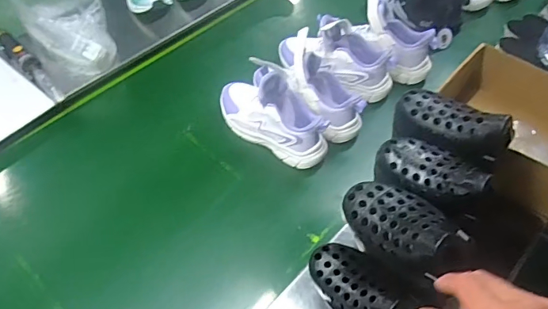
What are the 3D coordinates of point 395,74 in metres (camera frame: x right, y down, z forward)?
(0.251, -0.164, 0.913)

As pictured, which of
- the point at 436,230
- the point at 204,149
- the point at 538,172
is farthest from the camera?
the point at 204,149

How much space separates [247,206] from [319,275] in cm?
25.7

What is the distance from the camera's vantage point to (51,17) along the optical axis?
874 mm

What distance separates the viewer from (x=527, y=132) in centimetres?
78.7

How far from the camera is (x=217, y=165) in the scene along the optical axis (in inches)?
31.18

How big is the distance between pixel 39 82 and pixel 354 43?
0.608 meters

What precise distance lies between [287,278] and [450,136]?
31.9 cm

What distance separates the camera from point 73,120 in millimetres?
834

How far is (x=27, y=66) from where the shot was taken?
845 millimetres

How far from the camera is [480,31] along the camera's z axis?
1.119 meters

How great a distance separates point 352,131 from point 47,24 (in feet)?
2.086

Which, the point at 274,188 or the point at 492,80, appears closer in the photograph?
the point at 274,188

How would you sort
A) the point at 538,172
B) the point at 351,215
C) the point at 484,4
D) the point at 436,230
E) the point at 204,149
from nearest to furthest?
the point at 436,230 → the point at 351,215 → the point at 538,172 → the point at 204,149 → the point at 484,4

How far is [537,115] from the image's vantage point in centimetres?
81.5

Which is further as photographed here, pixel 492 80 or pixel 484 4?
pixel 484 4

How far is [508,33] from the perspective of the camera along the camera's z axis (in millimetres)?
866

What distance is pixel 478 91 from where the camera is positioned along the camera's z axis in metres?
0.872

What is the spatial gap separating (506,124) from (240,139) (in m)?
0.448

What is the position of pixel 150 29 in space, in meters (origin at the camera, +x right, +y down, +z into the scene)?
(-0.286, -0.289, 1.028)

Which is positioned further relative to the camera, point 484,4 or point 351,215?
point 484,4

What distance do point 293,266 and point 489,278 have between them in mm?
368

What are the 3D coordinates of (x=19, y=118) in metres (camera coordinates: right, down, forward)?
(-0.459, -0.065, 0.799)
